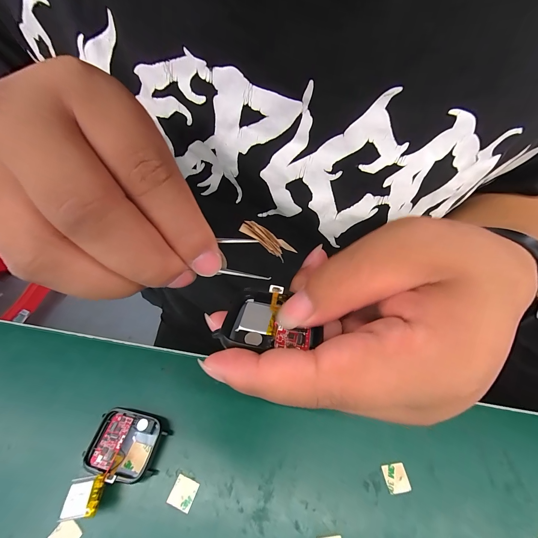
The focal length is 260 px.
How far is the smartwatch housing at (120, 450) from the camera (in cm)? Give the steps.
Edges: (142, 412), (106, 482)
Physical span ≈ 5.4 cm
Apparent span = √((142 − 106)² + (482 − 412)²) = 79 px
Distance = focal length × physical span ÷ apparent span = 260 × 5.4 ÷ 79 = 17.8 cm
